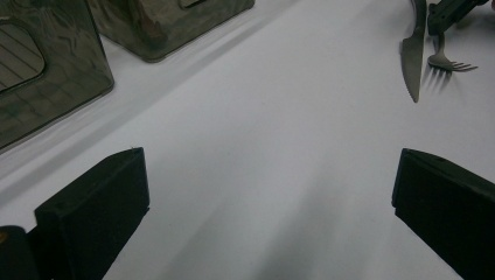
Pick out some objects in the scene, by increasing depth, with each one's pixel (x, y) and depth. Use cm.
dark translucent plastic tray: [53, 58], 13.6 cm
dark translucent plastic tray: [151, 29], 18.0 cm

